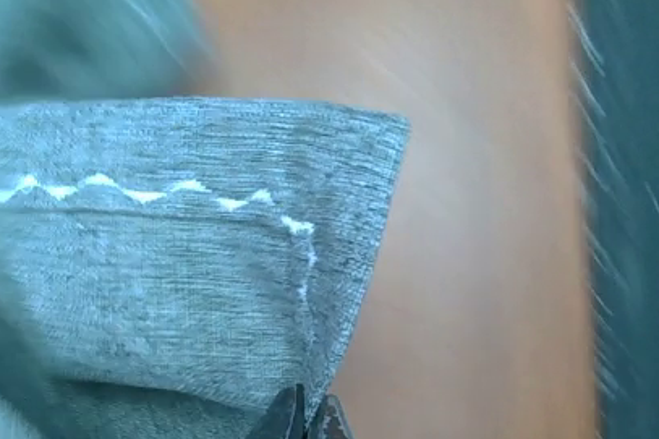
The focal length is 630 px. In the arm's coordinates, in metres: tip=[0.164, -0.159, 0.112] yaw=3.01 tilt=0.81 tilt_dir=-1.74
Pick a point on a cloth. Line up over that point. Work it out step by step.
Cloth: pixel (190, 240)
Spot straight below the gripper: (311, 353)
Offset right in the picture ≈ -0.030 m
Offset up in the picture ≈ 0.039 m
Picture right, in the arm's axes = (cos(yaw), sin(yaw)) = (cos(3.01), sin(3.01)) = (-0.991, 0.131)
Picture up, in the arm's axes = (-sin(yaw), cos(yaw)) = (-0.131, -0.991)
Move = offset right × picture right + offset up × picture up = -0.030 × (-0.991, 0.131) + 0.039 × (-0.131, -0.991) = (0.025, -0.043) m
New position = tip + move = (0.164, -0.159) + (0.025, -0.043) = (0.189, -0.202) m
Distance to move = √(0.025² + (-0.043)²) = 0.050 m
Lined up before the move (within 0.02 m)? 0.050 ≥ 0.02, so no
